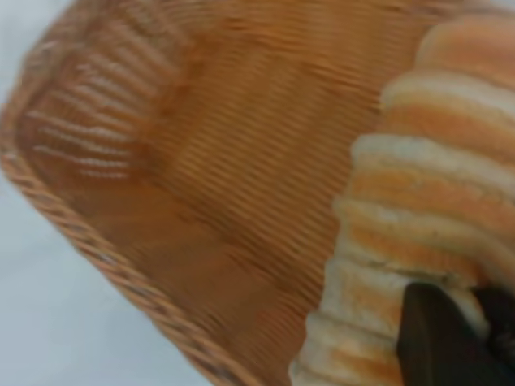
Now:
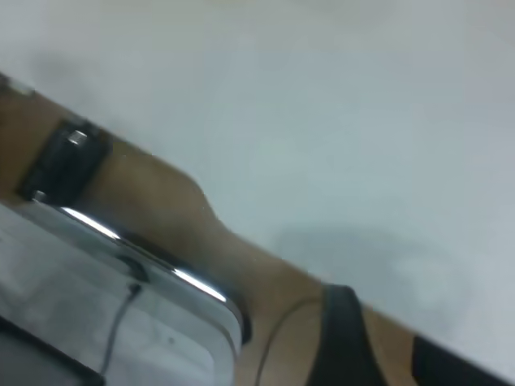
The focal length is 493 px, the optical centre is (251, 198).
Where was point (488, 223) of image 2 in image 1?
out of view
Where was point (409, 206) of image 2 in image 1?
out of view
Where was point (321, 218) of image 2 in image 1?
out of view
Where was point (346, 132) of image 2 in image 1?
out of view
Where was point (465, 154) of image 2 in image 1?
out of view
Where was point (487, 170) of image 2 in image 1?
out of view
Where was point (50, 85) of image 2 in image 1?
out of view
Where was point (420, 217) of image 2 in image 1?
out of view
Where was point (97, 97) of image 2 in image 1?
out of view
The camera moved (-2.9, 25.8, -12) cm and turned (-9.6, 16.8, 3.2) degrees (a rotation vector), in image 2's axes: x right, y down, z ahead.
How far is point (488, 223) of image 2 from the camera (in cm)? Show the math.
Match in image 1: out of view, so can't triangulate
Depth ≈ 39.5 cm
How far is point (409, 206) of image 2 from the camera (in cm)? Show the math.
Match in image 1: out of view, so can't triangulate
Depth ≈ 39.9 cm
